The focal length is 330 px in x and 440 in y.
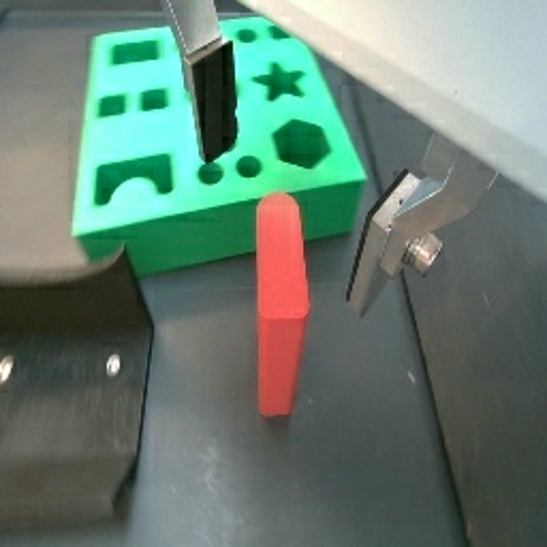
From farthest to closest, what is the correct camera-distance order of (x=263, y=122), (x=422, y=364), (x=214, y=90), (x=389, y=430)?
1. (x=263, y=122)
2. (x=422, y=364)
3. (x=389, y=430)
4. (x=214, y=90)

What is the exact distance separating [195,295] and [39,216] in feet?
0.55

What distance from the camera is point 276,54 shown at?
35.9 cm

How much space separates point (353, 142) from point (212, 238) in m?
0.20

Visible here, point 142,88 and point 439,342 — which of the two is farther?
point 142,88

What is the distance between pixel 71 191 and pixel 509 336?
0.38m

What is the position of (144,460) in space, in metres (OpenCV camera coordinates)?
(-0.081, 0.093, 0.219)

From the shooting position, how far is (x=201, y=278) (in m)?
0.28

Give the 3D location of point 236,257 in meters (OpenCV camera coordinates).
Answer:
(-0.028, -0.011, 0.296)

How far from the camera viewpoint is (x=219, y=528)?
7.98 inches

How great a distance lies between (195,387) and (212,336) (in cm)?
3.3

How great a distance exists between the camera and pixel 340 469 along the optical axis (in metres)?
0.22

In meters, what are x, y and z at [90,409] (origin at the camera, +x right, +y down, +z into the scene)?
(-0.121, 0.070, 0.226)

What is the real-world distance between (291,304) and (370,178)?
0.754 feet

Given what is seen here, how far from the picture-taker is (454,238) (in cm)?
25.8

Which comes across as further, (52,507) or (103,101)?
(103,101)

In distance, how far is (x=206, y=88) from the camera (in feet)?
0.47

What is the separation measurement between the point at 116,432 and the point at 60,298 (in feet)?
0.26

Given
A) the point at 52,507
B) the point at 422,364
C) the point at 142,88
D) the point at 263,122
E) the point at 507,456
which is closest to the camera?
the point at 52,507

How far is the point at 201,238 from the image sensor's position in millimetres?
273

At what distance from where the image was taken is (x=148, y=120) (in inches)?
11.85

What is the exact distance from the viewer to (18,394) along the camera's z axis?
0.752ft
